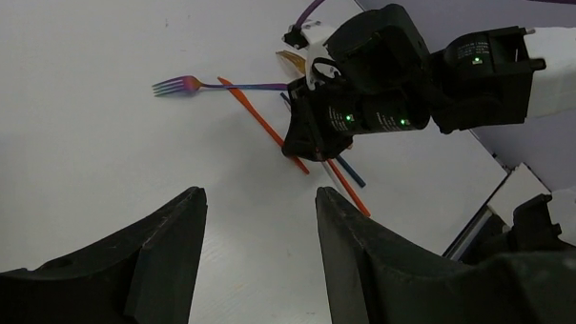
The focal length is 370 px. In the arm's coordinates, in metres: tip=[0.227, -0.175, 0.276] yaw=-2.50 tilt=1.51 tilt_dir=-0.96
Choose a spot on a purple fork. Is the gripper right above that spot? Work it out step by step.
Purple fork: pixel (188, 85)
Where the gripper would land: (159, 321)
Gap right in the image: about -0.014 m (measured in the arm's xy plane; from this camera angle, the point appears right of the landing spot)
Gap up in the image: about 0.280 m
Image right, in the arm's axes = (cos(yaw), sin(yaw)) = (cos(-2.50), sin(-2.50)) = (-0.801, -0.598)
Image up, in the arm's axes = (-sin(yaw), cos(yaw)) = (0.598, -0.801)
Move = gap right * image right + gap up * image up = -0.014 * (-0.801, -0.598) + 0.280 * (0.598, -0.801) = (0.179, -0.216) m
New position = tip + move = (0.227, -0.175) + (0.179, -0.216) = (0.406, -0.391) m
Length of the move = sqrt(0.179^2 + (-0.216)^2) = 0.281 m
Lined up (within 0.02 m)? 0.281 >= 0.02, so no
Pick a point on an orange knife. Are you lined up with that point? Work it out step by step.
Orange knife: pixel (236, 93)
Where the gripper would land: (159, 321)
Gap right in the image: about 0.055 m
Gap up in the image: about 0.303 m
Image right, in the arm's axes = (cos(yaw), sin(yaw)) = (cos(-2.50), sin(-2.50)) = (-0.801, -0.598)
Image up, in the arm's axes = (-sin(yaw), cos(yaw)) = (0.598, -0.801)
Move = gap right * image right + gap up * image up = 0.055 * (-0.801, -0.598) + 0.303 * (0.598, -0.801) = (0.137, -0.276) m
New position = tip + move = (0.227, -0.175) + (0.137, -0.276) = (0.364, -0.451) m
Length of the move = sqrt(0.137^2 + (-0.276)^2) = 0.308 m
Lined up (within 0.02 m)? 0.308 >= 0.02, so no
